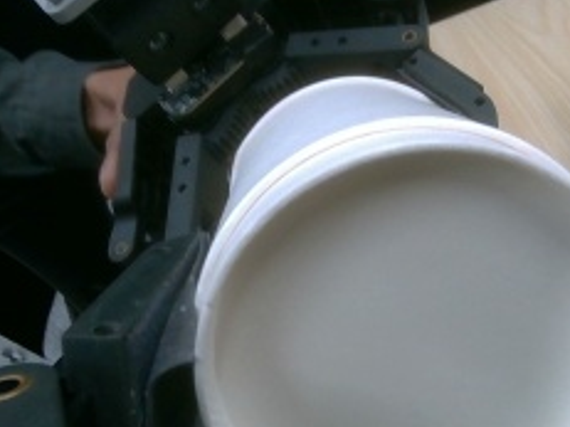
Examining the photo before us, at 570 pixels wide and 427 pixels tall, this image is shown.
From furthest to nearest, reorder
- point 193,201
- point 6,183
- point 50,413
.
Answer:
point 6,183, point 193,201, point 50,413

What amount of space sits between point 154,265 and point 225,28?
0.476 ft

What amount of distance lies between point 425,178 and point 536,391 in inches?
1.40

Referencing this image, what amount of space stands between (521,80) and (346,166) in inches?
13.03

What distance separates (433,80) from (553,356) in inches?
5.77

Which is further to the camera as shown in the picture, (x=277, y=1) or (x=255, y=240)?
(x=277, y=1)

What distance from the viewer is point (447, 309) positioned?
0.073 m

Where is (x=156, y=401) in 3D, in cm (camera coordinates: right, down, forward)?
(-1.7, 2.6, 7.5)

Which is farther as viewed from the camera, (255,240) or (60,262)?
(60,262)

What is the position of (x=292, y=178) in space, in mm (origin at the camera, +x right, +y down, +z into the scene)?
(1, -4, 70)

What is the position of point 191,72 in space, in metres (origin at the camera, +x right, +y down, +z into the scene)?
(-0.036, -0.055, 0.217)

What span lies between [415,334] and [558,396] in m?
0.023

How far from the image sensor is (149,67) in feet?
0.694

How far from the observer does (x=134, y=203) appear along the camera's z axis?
0.689ft

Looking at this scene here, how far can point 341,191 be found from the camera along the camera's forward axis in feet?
0.230

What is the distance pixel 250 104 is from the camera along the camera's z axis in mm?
215

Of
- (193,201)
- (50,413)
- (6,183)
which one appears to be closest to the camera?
(50,413)

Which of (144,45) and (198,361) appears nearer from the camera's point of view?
(198,361)

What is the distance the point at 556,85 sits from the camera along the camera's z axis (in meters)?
0.332

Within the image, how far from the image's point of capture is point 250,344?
76mm

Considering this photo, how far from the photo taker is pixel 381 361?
7.5 centimetres

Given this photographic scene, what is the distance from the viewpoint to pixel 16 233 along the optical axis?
461 millimetres

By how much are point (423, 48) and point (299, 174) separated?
160mm
